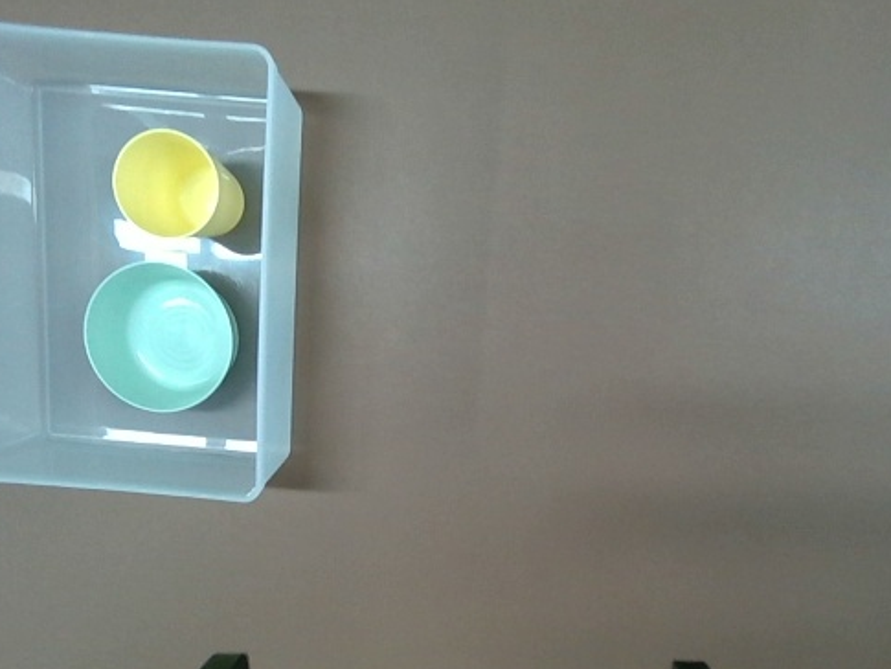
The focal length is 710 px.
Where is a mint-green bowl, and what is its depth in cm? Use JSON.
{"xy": [160, 331], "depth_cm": 60.4}
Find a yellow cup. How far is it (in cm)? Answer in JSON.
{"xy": [173, 188], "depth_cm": 56.2}
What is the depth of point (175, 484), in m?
0.540
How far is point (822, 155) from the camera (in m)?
0.580
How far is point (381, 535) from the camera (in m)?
0.632
